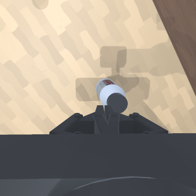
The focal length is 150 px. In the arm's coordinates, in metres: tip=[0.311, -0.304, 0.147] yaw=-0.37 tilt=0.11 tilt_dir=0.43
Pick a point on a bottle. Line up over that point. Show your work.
Bottle: at (111, 95)
Spot straight below the gripper: (89, 78)
Offset right in the picture ≈ 0.027 m
Offset up in the picture ≈ -0.010 m
Picture right, in the arm's axes = (cos(yaw), sin(yaw)) = (cos(-0.37), sin(-0.37)) = (0.932, -0.362)
Picture up, in the arm's axes = (-sin(yaw), cos(yaw)) = (0.362, 0.932)
Move = offset right * picture right + offset up * picture up = 0.027 * (0.932, -0.362) + (-0.010) * (0.362, 0.932) = (0.022, -0.019) m
Goal = tip + move = (0.311, -0.304) + (0.022, -0.019) = (0.333, -0.323) m
Length of the move = sqrt(0.022^2 + (-0.019)^2) = 0.029 m
Lined up before moving (within 0.02 m)? 0.029 >= 0.02, so no
